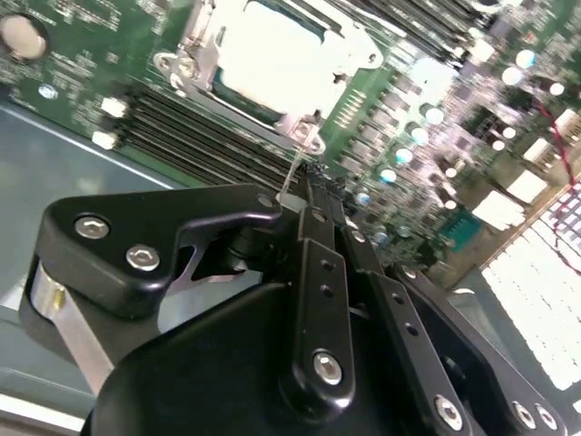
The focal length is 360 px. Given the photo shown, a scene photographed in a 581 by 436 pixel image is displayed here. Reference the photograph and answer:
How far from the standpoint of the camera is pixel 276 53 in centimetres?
17.8

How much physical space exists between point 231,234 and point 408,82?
0.135 m

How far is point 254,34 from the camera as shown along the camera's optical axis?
17.4 cm

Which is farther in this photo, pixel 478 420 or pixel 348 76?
pixel 348 76

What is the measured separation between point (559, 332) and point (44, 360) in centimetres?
19.9

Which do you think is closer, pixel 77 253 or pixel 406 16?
pixel 77 253

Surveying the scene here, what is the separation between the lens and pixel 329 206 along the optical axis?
13.6 cm

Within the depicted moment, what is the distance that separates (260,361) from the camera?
0.066m

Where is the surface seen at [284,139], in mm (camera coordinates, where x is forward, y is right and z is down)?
(208, -3, -44)

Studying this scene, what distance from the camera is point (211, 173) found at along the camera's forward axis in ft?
0.722

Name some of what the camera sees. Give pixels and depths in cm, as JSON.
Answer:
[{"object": "thin locking lever", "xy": [290, 175], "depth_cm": 21.8}, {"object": "cpu cover", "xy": [201, 41], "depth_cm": 17.8}]

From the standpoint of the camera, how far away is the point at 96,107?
203 millimetres

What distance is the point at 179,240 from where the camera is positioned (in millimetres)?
83

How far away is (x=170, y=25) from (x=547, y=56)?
194 mm

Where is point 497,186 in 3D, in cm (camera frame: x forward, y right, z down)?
(19.9, 11.7, -1.6)

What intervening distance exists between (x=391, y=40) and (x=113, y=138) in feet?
0.512

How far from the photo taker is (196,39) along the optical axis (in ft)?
0.584

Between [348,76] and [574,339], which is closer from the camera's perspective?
[574,339]
